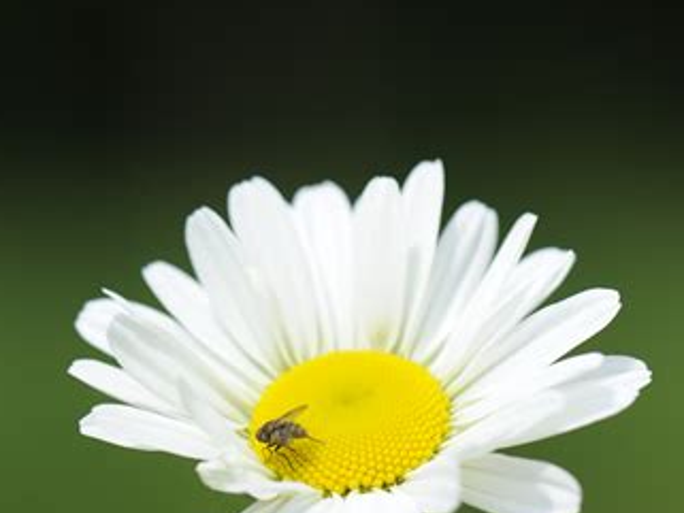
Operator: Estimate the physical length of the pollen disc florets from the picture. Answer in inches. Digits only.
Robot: 0.7
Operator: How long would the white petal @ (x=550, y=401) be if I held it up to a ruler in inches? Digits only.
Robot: 0.7
